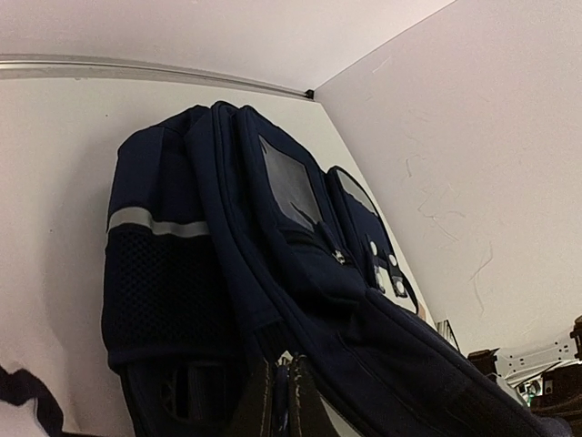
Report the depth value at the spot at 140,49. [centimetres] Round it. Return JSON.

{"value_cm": 32}

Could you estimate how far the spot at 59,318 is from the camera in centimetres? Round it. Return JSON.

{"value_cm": 16}

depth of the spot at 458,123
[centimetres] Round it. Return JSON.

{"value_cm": 65}

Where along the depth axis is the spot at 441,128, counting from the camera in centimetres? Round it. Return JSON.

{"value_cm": 68}

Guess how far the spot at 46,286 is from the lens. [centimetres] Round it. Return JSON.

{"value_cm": 16}

